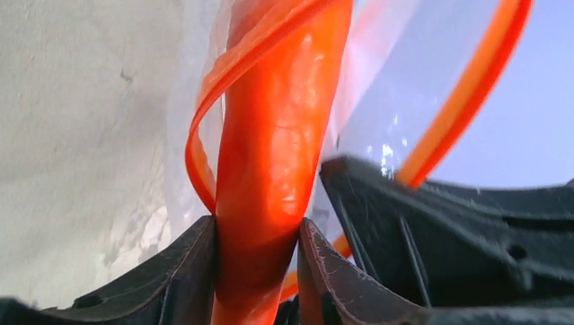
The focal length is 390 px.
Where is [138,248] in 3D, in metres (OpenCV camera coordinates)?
(-0.136, 0.079, 0.351)

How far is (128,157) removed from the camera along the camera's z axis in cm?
31.7

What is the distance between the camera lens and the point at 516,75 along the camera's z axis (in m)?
0.602

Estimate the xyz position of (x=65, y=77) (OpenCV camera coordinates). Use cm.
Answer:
(-14.9, -5.7, 25.4)

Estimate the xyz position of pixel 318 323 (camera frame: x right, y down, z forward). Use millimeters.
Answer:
(7, 35, 83)

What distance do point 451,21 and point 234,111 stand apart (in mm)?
618

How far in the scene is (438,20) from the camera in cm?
63.6

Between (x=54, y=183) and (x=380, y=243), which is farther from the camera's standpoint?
(x=54, y=183)

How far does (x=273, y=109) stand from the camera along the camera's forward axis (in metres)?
0.118

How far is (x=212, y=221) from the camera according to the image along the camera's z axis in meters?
0.133

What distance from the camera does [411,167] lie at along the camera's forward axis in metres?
0.160

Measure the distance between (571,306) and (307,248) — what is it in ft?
0.380

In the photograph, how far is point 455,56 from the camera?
634 millimetres

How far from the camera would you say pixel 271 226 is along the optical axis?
0.420 feet

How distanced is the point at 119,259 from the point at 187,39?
0.673ft

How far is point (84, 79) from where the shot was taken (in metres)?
0.267

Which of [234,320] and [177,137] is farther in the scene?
[177,137]

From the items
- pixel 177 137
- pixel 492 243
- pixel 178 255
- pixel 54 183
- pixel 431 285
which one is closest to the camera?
pixel 178 255

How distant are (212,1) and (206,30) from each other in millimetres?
29

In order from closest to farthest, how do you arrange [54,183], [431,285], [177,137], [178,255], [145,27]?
[178,255] → [431,285] → [54,183] → [145,27] → [177,137]

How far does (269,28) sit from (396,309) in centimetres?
8.0

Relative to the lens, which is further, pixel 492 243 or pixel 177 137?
pixel 177 137

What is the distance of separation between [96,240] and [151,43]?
0.543 feet
